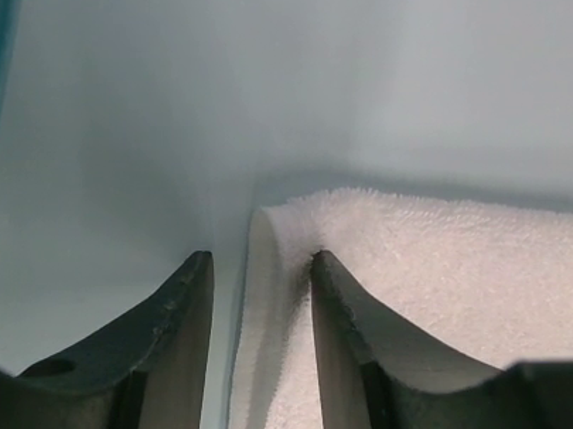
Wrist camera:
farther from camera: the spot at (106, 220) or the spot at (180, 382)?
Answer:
spot at (106, 220)
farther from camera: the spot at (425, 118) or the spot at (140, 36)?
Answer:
spot at (425, 118)
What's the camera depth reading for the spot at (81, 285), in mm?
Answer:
151
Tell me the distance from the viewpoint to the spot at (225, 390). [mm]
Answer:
170
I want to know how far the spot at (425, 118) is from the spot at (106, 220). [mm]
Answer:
93
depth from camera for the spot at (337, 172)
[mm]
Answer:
158
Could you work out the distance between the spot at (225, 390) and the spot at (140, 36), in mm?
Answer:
105
